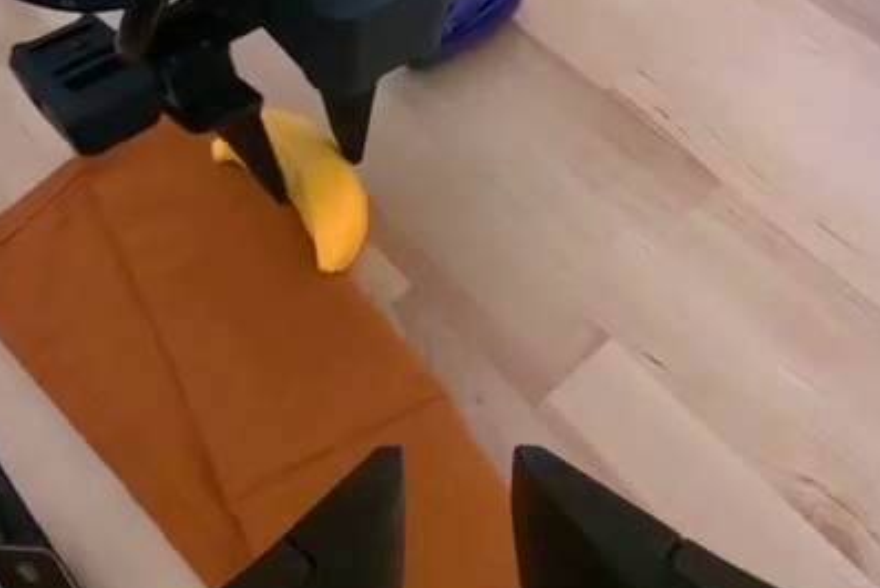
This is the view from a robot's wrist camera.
> How much is the distance from the banana near 324,183 to the orange-brown cloth near 231,376? A rough figure will do. Use a full sentence.
The orange-brown cloth near 231,376 lies at a distance from the banana near 324,183 of about 4 inches.
> In this image, is the banana near 324,183 narrower than 0.7 inches? Write 1 for yes and 0 for no.
0
> Guess how far the orange-brown cloth near 231,376 is from the lens. A rough figure will do. Use a full sentence.
The orange-brown cloth near 231,376 is at a depth of 13 inches.
> Range to the banana near 324,183? A rough figure will do. Use a full sentence.
The depth at the banana near 324,183 is 13 inches.
